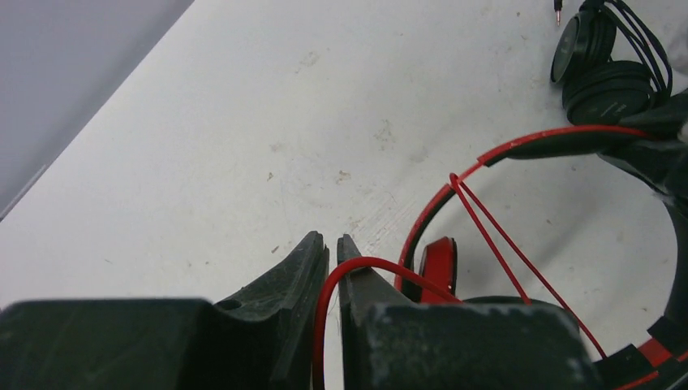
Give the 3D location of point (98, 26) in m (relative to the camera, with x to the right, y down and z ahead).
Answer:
(-0.318, -0.226, 0.454)

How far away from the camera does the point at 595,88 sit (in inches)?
12.39

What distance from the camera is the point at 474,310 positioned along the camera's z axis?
3.3 centimetres

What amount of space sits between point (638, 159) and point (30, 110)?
0.66m

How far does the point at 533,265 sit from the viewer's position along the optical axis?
0.37 m

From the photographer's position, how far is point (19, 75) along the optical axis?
1.423 feet

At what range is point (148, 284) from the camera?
47.7 cm

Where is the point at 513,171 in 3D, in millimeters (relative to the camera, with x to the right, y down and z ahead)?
(187, -30, 380)

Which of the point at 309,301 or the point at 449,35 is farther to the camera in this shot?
the point at 449,35

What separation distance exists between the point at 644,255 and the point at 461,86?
0.832 feet

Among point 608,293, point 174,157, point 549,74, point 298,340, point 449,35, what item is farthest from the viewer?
point 174,157

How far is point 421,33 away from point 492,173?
188 millimetres

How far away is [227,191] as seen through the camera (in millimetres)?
462

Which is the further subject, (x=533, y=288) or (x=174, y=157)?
(x=174, y=157)

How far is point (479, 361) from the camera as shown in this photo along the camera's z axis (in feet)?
0.10

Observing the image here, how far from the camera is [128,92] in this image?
0.52m

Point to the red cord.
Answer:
(490, 240)

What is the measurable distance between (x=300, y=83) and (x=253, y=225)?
0.631ft
